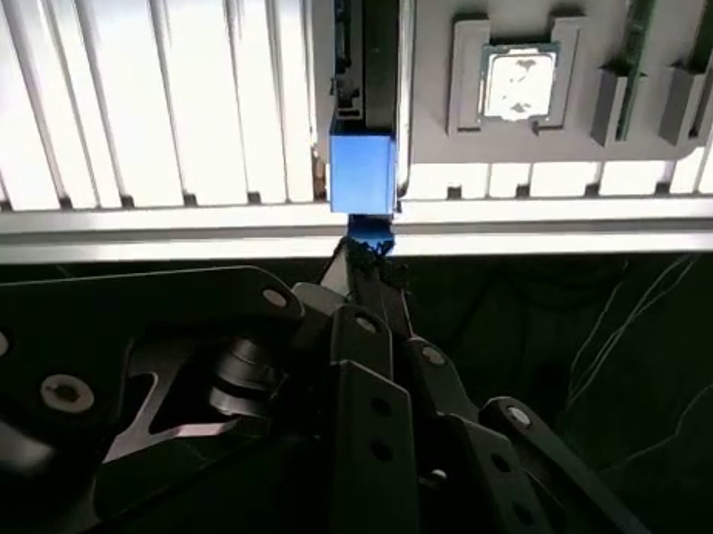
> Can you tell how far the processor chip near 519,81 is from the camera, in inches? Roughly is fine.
The processor chip near 519,81 sits about 12 in away.
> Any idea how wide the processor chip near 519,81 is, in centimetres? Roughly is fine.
roughly 4 cm
